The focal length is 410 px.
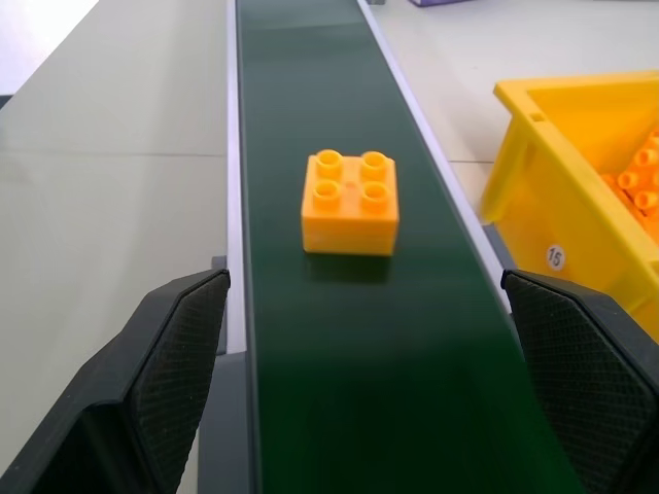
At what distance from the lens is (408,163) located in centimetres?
16.8

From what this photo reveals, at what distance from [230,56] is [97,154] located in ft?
0.425

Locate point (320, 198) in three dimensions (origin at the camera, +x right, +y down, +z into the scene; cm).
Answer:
(-0.3, -1.6, 12.6)

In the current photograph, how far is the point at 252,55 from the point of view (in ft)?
0.737

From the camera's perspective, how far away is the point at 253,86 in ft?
0.667

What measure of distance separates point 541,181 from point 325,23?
0.542 feet

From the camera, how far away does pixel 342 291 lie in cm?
13.0

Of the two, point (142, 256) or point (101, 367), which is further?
point (142, 256)

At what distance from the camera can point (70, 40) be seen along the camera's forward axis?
390mm

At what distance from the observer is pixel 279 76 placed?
0.691 ft

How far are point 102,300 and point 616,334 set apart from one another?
215 mm

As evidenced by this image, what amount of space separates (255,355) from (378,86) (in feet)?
0.497

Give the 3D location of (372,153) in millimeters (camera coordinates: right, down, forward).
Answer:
(15, -32, 138)

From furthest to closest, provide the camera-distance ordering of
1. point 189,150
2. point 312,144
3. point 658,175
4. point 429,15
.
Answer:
point 429,15
point 189,150
point 658,175
point 312,144

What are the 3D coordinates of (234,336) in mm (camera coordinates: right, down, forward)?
(-28, 25, 117)

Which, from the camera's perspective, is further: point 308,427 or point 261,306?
point 261,306

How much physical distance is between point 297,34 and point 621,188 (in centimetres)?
20.7

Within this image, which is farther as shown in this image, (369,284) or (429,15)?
(429,15)

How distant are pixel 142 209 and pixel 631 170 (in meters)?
0.281

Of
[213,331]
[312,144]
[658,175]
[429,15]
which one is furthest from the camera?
[429,15]

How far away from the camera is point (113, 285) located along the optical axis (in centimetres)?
21.1

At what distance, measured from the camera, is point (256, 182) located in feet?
0.522

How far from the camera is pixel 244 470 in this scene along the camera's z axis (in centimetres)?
9.5
